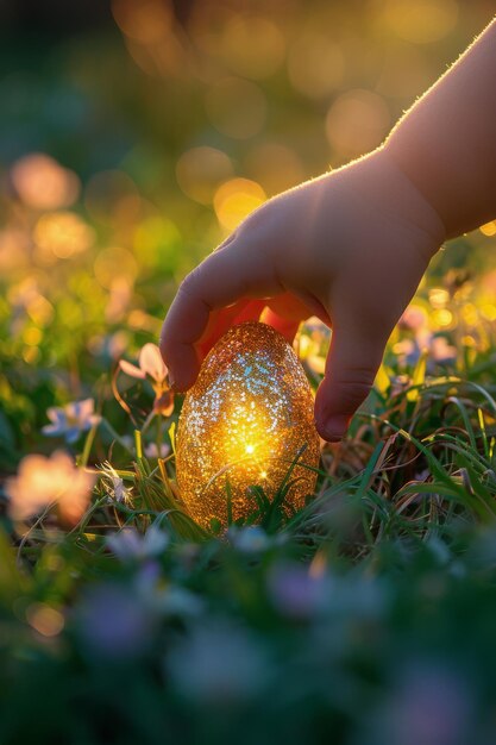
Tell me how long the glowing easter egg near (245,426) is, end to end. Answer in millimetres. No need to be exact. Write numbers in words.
fifty-seven millimetres
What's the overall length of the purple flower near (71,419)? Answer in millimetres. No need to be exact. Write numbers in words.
eighteen millimetres
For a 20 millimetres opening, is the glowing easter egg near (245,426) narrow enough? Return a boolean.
false
